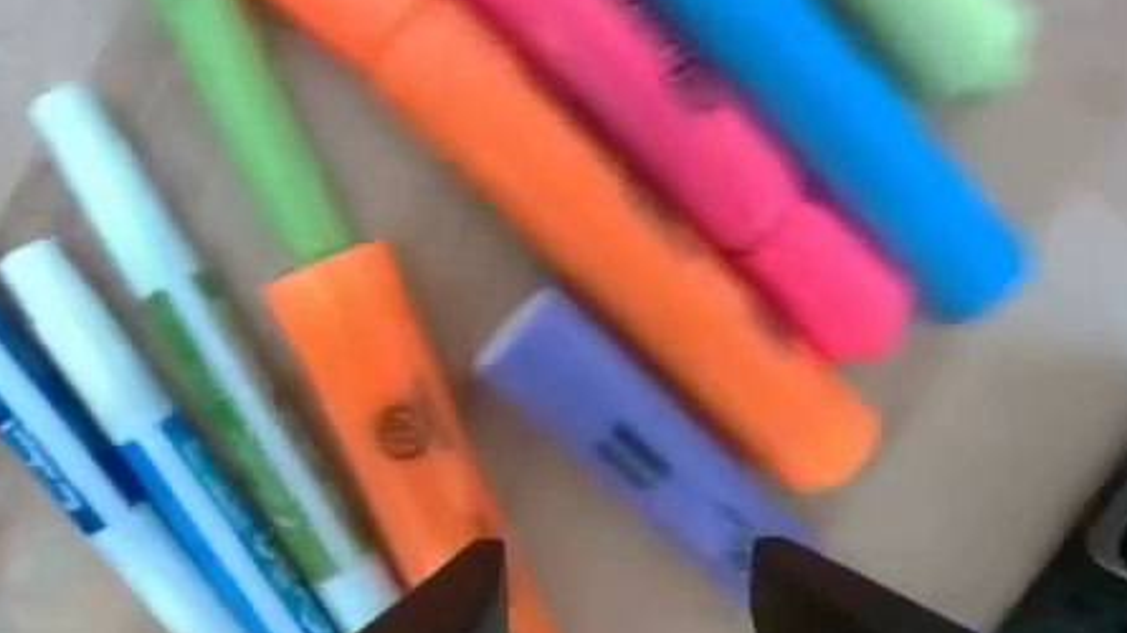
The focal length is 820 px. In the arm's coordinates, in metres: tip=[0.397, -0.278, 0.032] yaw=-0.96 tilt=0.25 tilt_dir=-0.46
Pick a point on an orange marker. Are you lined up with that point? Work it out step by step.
Orange marker: pixel (424, 507)
Going straight down, the gripper lands at: (553, 483)
Offset right in the image ≈ -0.023 m
Offset up in the image ≈ 0.000 m
Image right, in the arm's axes = (cos(yaw), sin(yaw)) = (cos(-0.96), sin(-0.96)) = (0.574, -0.819)
Image up, in the arm's axes = (-sin(yaw), cos(yaw)) = (0.819, 0.574)
Move = offset right × image right + offset up × image up = -0.023 × (0.574, -0.819) + 0.000 × (0.819, 0.574) = (-0.013, 0.019) m
New position = tip + move = (0.397, -0.278) + (-0.013, 0.019) = (0.384, -0.259) m
Length of the move = √((-0.013)² + 0.019²) = 0.023 m
Lined up (within 0.02 m)? 0.023 ≥ 0.02, so no
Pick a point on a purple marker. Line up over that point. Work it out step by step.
Purple marker: pixel (629, 441)
Going straight down, the gripper lands at: (553, 483)
Offset right in the image ≈ 0.010 m
Offset up in the image ≈ 0.010 m
Image right, in the arm's axes = (cos(yaw), sin(yaw)) = (cos(-0.96), sin(-0.96)) = (0.574, -0.819)
Image up, in the arm's axes = (-sin(yaw), cos(yaw)) = (0.819, 0.574)
Move = offset right × image right + offset up × image up = 0.010 × (0.574, -0.819) + 0.010 × (0.819, 0.574) = (0.014, -0.002) m
New position = tip + move = (0.397, -0.278) + (0.014, -0.002) = (0.411, -0.280) m
Length of the move = √(0.014² + (-0.002)²) = 0.014 m
Lined up to begin with (within 0.02 m)? 0.014 < 0.02, so yes
